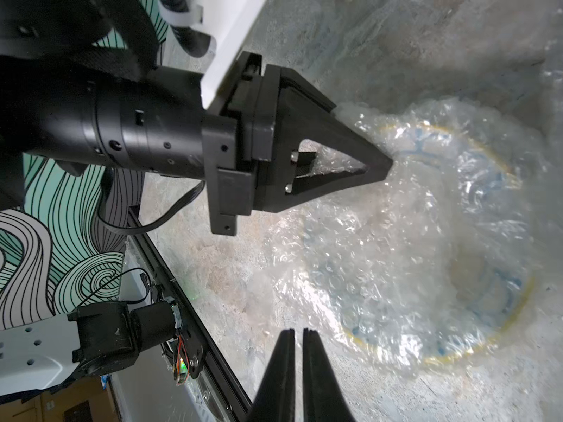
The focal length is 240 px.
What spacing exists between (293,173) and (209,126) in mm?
51

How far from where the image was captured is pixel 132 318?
383mm

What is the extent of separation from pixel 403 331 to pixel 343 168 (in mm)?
89

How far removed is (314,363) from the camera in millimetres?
75

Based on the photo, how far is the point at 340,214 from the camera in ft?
0.509

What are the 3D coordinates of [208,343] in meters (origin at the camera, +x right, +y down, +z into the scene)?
(-0.111, 0.189, 0.370)

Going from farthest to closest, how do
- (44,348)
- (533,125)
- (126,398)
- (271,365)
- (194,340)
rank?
1. (126,398)
2. (194,340)
3. (44,348)
4. (533,125)
5. (271,365)

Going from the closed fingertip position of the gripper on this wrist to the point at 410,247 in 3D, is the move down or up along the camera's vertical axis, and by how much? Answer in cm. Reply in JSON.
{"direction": "up", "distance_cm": 3.1}

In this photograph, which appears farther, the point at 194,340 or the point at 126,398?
the point at 126,398

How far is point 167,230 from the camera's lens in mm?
469

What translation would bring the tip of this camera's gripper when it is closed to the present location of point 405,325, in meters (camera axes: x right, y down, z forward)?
(0.060, 0.006, 0.025)

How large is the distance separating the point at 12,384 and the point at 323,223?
1.190ft

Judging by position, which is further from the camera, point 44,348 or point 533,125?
point 44,348

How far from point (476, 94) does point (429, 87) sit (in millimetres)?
29

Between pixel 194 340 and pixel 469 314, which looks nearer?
pixel 469 314

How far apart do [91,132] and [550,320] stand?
0.874 feet

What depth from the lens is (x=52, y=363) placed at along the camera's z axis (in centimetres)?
28.2

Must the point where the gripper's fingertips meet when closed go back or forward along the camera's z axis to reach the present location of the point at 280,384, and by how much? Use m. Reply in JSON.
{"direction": "back", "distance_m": 0.027}

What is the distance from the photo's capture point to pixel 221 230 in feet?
0.415

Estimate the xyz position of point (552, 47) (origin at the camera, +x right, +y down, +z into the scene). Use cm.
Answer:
(15.2, -8.5, 12.5)

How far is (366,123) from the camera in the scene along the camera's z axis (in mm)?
134

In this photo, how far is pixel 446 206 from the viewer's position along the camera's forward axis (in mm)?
118

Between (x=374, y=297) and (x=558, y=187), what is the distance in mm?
117

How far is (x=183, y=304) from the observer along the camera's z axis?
418 mm

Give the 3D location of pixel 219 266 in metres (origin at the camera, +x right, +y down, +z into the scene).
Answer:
(-0.089, 0.074, 0.347)

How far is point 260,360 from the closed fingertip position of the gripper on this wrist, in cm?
23.2

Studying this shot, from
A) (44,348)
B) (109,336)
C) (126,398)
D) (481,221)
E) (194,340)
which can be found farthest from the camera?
(126,398)
